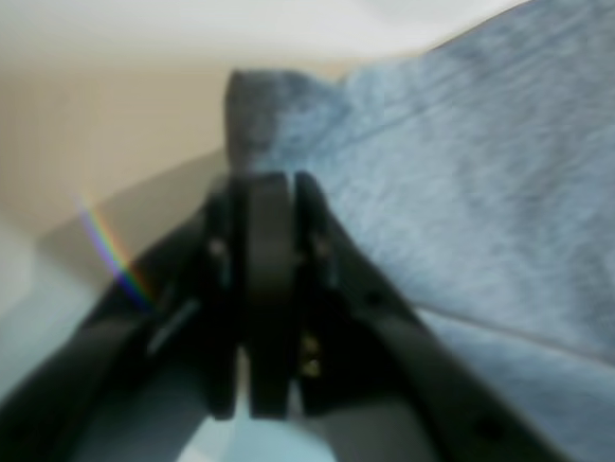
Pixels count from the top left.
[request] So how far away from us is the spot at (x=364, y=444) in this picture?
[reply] 8.5 cm
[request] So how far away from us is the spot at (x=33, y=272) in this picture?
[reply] 21.2 cm
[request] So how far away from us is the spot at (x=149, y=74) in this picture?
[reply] 23.1 cm
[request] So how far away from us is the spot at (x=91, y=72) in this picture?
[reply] 22.7 cm
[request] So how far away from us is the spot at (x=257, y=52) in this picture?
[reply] 24.3 cm
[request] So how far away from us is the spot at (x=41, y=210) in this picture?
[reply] 21.5 cm
